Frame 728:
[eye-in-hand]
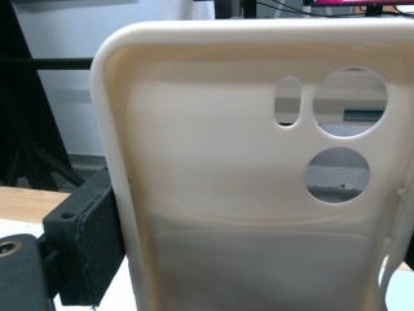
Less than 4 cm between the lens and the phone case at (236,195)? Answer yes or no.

No.

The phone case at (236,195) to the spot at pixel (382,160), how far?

Around 3.8 cm.

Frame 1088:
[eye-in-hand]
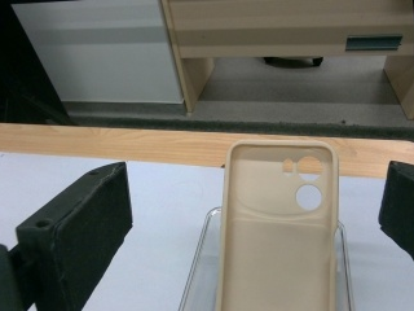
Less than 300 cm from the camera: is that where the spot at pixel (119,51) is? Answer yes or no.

Yes.

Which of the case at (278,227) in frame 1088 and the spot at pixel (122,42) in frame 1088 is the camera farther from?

The spot at pixel (122,42) in frame 1088.

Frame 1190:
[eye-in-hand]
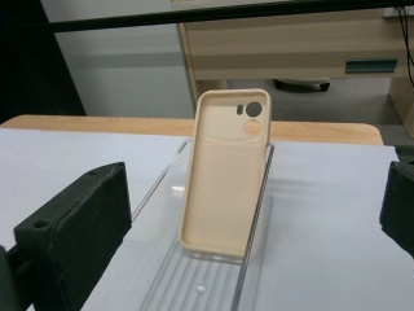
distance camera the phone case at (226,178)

Around 28.2 cm.

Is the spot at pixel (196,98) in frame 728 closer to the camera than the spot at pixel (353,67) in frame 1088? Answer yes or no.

Yes.

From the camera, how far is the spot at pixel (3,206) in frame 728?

Around 53.4 cm.

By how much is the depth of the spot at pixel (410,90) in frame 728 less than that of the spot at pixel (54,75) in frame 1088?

161.6 cm.

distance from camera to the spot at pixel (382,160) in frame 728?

Around 6.6 cm.

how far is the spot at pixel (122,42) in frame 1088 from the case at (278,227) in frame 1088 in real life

Around 143.6 cm.

